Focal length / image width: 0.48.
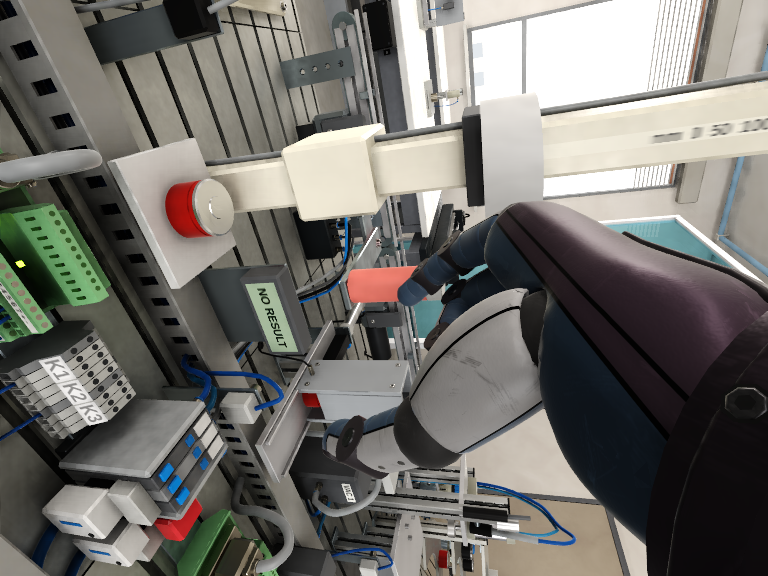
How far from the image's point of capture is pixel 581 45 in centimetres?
594.2

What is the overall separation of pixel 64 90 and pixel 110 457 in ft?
0.757

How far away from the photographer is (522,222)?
0.320 ft

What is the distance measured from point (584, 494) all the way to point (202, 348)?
4.584 m

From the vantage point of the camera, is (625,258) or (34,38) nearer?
(625,258)

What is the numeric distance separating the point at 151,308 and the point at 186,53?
0.852 ft

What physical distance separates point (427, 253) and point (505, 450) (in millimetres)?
3581

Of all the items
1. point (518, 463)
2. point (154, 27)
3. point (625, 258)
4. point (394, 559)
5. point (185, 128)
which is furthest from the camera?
point (518, 463)

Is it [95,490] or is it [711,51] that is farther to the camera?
[711,51]

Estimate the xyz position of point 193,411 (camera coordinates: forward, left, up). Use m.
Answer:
(0.265, 0.132, -0.086)

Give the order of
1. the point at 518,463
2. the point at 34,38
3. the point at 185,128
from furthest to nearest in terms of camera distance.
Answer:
1. the point at 518,463
2. the point at 185,128
3. the point at 34,38

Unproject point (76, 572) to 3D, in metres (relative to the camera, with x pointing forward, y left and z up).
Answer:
(0.256, 0.206, -0.191)

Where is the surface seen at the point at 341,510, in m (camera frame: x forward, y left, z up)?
(0.469, 0.052, -0.273)

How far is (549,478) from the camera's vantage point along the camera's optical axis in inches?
158.95

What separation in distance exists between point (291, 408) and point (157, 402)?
0.569ft

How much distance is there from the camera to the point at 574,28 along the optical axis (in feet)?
19.210

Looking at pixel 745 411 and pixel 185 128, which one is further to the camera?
pixel 185 128

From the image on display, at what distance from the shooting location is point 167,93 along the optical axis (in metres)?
0.358

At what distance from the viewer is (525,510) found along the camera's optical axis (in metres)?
3.791

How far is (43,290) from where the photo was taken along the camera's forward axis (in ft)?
0.733

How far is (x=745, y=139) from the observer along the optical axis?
224 mm

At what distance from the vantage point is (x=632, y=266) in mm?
63

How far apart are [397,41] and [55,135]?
142.3 centimetres
